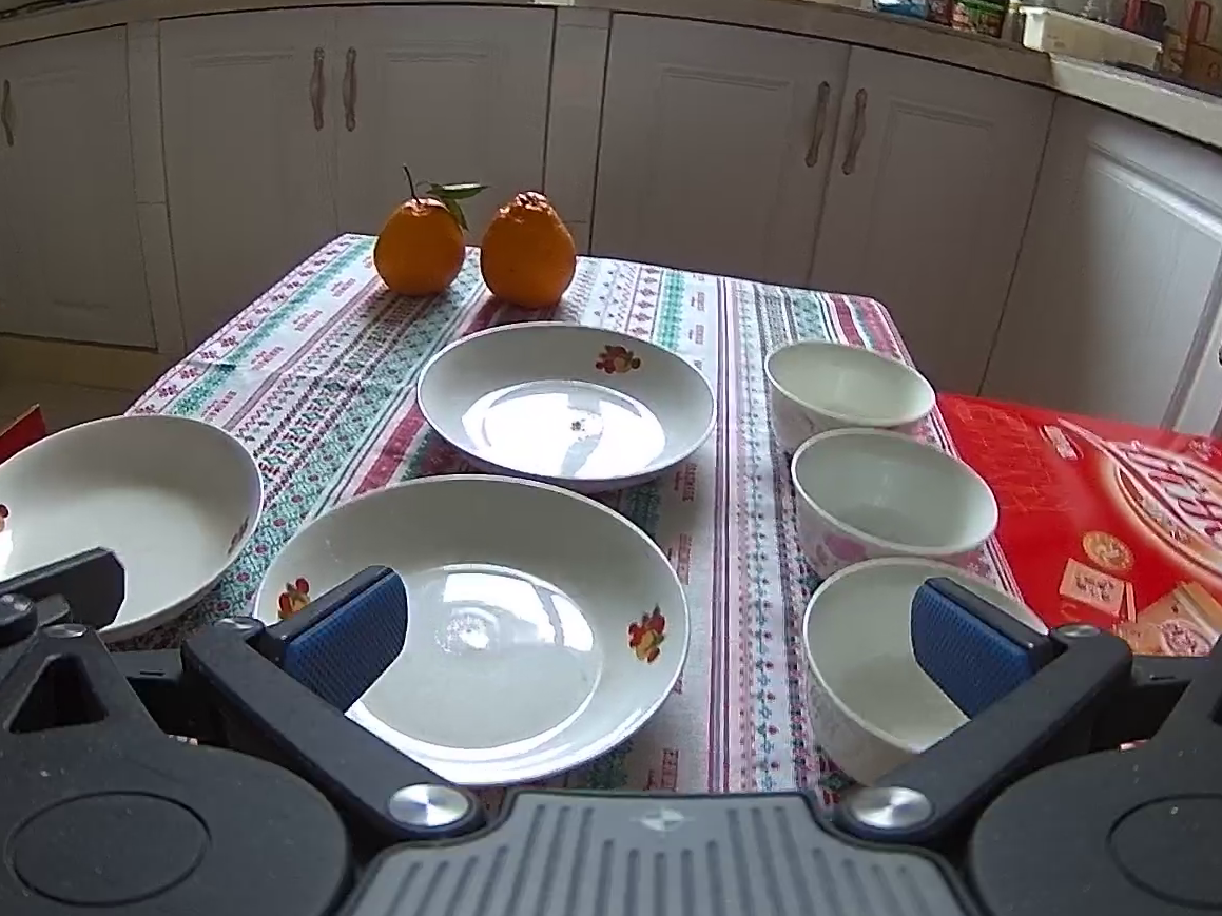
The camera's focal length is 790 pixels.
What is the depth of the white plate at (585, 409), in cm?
49.3
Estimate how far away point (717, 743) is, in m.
0.30
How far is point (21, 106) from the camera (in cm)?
113.4
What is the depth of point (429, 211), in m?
0.63
